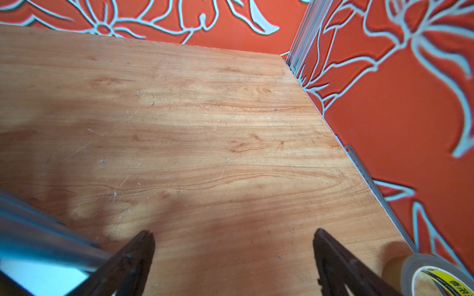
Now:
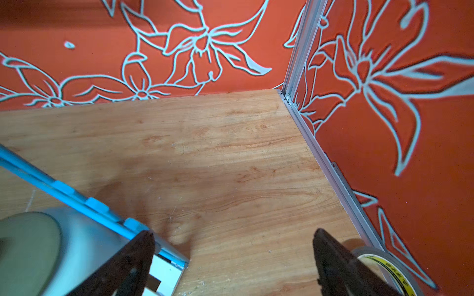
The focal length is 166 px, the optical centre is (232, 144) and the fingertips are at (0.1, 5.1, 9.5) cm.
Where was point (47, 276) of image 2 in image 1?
out of view
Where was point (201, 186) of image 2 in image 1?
[175, 151]
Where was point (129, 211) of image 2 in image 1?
[38, 177]
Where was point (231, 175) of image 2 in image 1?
[223, 142]
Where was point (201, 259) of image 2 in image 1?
[161, 269]
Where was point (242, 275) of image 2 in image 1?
out of view
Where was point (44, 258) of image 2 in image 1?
out of view
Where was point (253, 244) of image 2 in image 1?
[253, 244]
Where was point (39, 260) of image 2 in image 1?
out of view
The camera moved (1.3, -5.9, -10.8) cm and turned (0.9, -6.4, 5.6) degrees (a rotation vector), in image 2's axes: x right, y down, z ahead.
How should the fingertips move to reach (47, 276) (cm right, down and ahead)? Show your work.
In image 1: out of view, so can't triangulate
Depth by eye ≈ 15.2 cm
Right of the camera ≈ -16.9 cm
Down from the camera ≈ 11.3 cm
Offset = (right, down, depth) - fingertips = (-16.9, 11.3, 15.2) - (0.1, 5.1, 9.5) = (-17.0, 6.2, 5.7) cm
Would closing now pinch that exact spot? no
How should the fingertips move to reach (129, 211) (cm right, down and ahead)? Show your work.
In image 1: (38, 177)
Lens distortion: small
Corrected for the turn = (38, 177) rotated by (-0.9, 6.4, -5.6) degrees = (80, 192)
Disparity in x = 80 - 129 = -49 px
Pixels from centre = 80 - 232 = -152 px
Depth = (focal length × move right - pixels from centre × move ahead) / disparity = (166 × 1.3 - (-152) × (-10.8)) / (-49) = (215.8 - 1641.6) / (-49) = -1425.8 / (-49) = 29.1 cm
Right of the camera ≈ -18.0 cm
Down from the camera ≈ 11.0 cm
Offset = (right, down, depth) - fingertips = (-18.0, 11.0, 29.1) - (0.1, 5.1, 9.5) = (-18.1, 5.9, 19.6) cm
Would closing now pinch that exact spot? no
